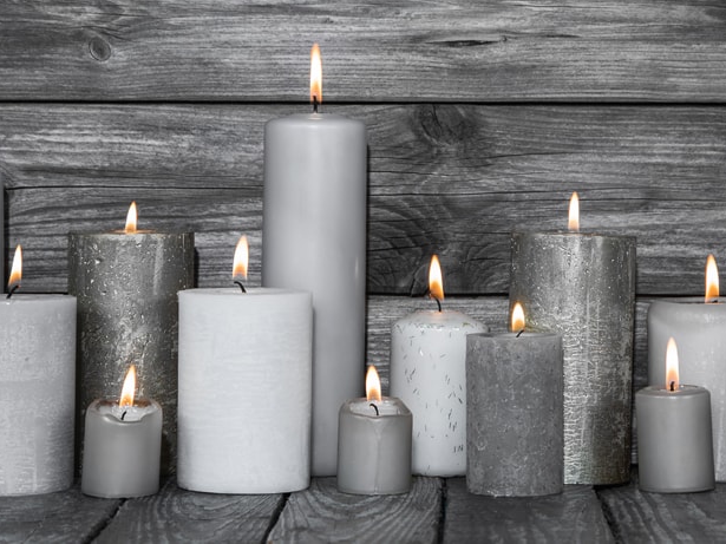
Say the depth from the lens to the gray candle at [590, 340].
About 1.22 meters from the camera.

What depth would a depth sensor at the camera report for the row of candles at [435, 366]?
Maybe 1.23 meters.

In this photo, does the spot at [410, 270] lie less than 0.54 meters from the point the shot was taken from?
No

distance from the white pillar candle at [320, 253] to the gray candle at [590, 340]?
About 0.19 meters, straight-line.

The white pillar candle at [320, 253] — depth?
Depth: 1.24 meters.

